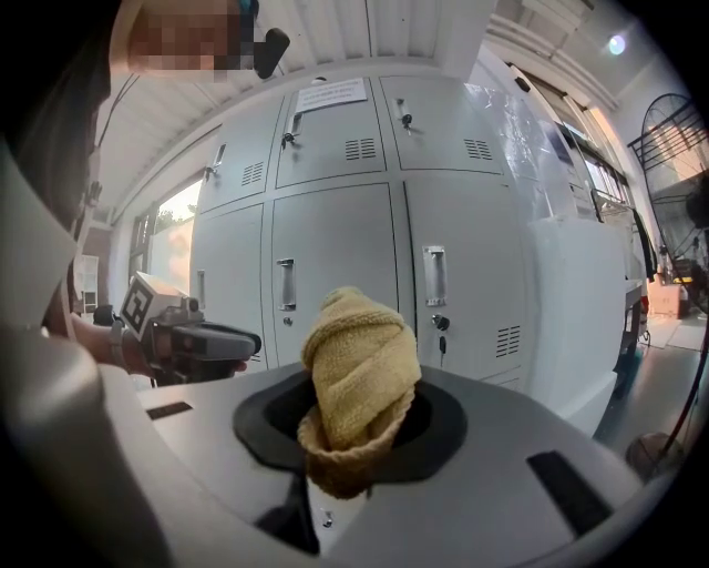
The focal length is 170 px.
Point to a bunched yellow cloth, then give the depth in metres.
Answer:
[357, 382], 0.059 metres

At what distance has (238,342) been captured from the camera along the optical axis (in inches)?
6.48

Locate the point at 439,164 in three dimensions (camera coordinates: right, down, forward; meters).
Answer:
(0.187, -0.255, 0.303)

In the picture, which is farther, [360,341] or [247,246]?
[247,246]

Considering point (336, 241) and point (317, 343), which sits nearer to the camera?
point (317, 343)

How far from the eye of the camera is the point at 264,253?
1.148 ft

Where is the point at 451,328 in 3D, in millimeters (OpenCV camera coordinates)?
(177, 88, 275)

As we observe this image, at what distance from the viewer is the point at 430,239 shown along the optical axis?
29.1cm

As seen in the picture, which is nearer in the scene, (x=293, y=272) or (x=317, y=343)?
(x=317, y=343)

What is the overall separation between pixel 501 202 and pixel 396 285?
1.002 ft

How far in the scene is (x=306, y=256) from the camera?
336 mm

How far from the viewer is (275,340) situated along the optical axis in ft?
1.115

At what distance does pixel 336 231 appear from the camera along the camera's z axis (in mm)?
329

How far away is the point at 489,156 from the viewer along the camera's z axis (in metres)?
0.284

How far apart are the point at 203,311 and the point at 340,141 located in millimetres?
578

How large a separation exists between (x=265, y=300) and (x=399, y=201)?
0.354 metres

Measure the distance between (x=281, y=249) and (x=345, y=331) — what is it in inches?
12.85

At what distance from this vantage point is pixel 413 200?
1.008 ft
